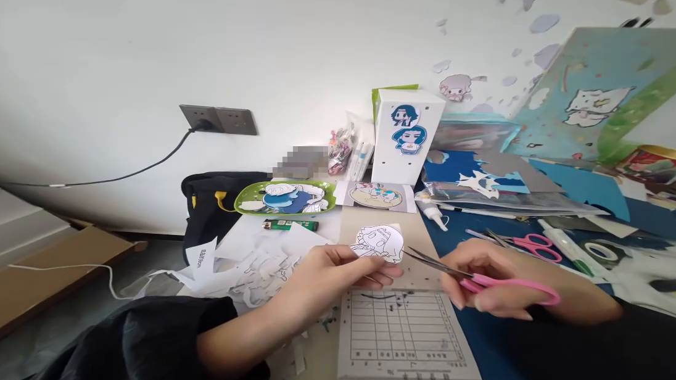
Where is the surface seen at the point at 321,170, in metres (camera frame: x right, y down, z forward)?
(-0.039, -0.065, 0.494)

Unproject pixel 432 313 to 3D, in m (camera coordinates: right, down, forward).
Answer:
(0.103, 0.179, 0.207)

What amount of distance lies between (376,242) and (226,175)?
56.2cm

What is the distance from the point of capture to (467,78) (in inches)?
15.55

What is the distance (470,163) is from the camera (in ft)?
1.168

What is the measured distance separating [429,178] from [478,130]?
0.741 ft

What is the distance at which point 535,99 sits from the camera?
0.402 m

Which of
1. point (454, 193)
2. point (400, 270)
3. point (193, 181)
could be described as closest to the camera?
point (400, 270)

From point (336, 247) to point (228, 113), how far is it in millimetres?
541

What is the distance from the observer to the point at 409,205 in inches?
13.31

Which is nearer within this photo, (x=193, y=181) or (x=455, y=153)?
(x=455, y=153)

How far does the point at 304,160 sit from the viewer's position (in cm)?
50.7

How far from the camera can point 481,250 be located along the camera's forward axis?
16.4 cm

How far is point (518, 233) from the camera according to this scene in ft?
0.998

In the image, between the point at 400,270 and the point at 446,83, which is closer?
the point at 400,270

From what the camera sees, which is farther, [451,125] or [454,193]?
[451,125]

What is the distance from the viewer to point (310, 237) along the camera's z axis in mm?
299

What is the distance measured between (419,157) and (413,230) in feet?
0.566

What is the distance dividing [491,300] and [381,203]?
22.7cm

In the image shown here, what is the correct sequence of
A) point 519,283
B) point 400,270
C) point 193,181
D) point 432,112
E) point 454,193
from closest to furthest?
point 519,283
point 400,270
point 432,112
point 454,193
point 193,181

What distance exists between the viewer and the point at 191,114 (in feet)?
1.746

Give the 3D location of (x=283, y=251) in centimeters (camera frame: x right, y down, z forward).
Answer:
(-7.4, 11.2, 27.6)

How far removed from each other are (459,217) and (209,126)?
2.183ft
